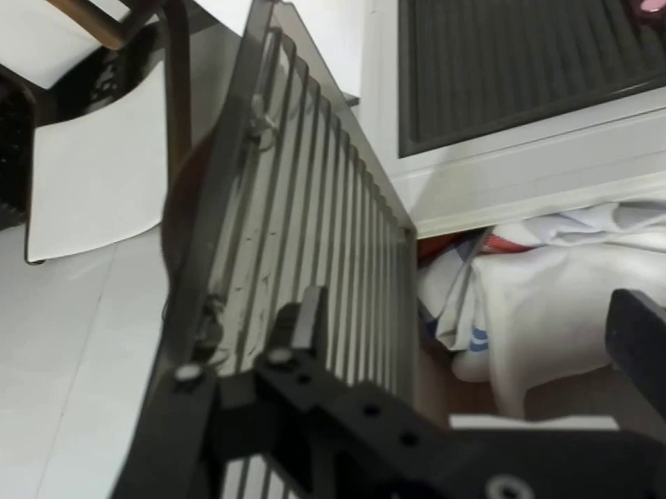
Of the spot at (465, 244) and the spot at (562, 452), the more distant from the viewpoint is the spot at (465, 244).
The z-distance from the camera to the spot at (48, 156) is 112 cm.
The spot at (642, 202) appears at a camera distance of 30 cm.
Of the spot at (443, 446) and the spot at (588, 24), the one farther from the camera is the spot at (588, 24).
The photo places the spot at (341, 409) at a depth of 9 cm.
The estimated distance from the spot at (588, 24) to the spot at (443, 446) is 37 cm.
